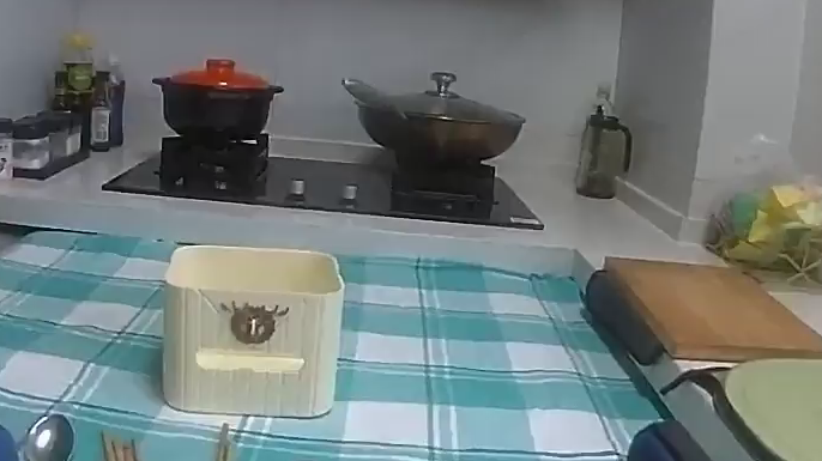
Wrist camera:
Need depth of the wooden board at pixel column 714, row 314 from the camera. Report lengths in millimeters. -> 747 millimeters
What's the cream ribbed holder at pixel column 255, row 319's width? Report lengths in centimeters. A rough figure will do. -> 15 centimeters
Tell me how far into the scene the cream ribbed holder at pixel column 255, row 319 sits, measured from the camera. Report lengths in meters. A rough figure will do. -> 0.62 meters
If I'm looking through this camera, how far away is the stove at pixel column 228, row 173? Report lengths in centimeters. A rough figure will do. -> 136 centimeters
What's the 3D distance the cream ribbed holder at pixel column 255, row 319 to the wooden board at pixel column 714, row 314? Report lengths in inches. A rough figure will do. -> 20 inches
